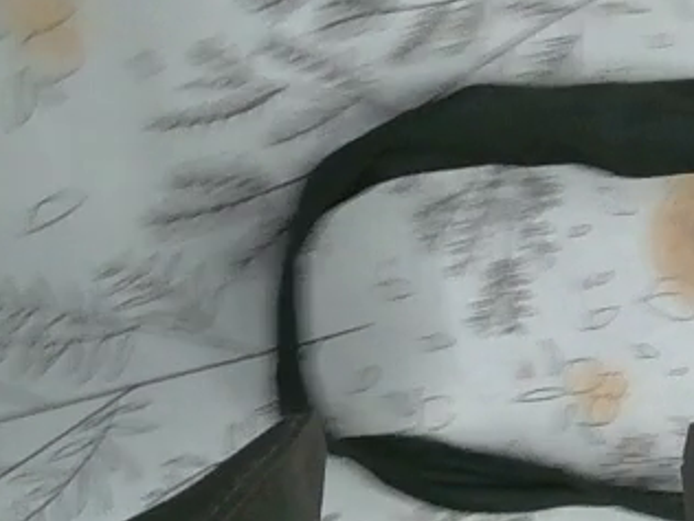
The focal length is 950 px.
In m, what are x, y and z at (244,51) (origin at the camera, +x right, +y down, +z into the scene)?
(-0.019, -0.042, 0.200)

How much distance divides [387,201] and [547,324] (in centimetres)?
4.7

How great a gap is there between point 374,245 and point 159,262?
0.044 m

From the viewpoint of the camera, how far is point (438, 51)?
20.7 cm

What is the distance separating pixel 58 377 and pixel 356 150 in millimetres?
75

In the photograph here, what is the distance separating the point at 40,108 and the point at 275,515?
4.18 inches

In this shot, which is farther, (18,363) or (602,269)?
(602,269)

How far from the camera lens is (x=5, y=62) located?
19.3cm

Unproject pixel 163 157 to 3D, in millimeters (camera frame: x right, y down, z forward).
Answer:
(-35, -20, 199)

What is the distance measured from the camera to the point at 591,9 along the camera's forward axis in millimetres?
213

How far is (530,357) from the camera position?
21.5cm

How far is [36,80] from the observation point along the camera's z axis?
0.194m

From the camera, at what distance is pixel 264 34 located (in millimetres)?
201

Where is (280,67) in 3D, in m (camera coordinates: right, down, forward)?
(-0.013, -0.039, 0.202)

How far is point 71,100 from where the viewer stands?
19.5 cm

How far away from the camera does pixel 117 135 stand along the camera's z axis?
0.197 metres

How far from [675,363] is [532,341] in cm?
3.9

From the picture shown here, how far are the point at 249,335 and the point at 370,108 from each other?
54 millimetres

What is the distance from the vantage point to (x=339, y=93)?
20.4cm
